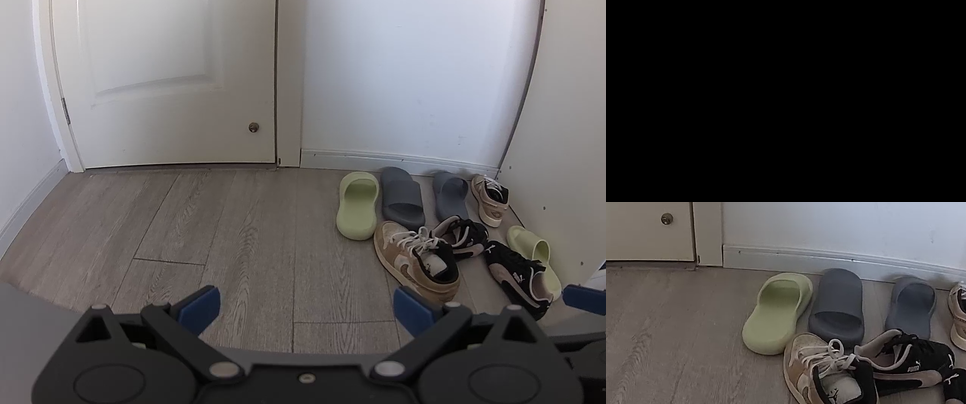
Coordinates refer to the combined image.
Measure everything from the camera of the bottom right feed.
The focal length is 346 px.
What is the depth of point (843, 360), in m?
0.50
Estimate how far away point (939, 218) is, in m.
0.73
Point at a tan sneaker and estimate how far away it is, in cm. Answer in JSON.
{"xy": [834, 395], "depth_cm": 47.2}
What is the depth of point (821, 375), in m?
0.49
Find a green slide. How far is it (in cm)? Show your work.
Position in the image: (778, 312)
Opposite edges: (755, 303), (797, 322)
Apparent size = sqrt((797 - 755)^2 + (322 - 303)^2) = 46 px
Real size: about 9.7 cm
Distance from the camera = focal length * real size / apparent size = 346 * 9.7 / 46 = 73.0 cm
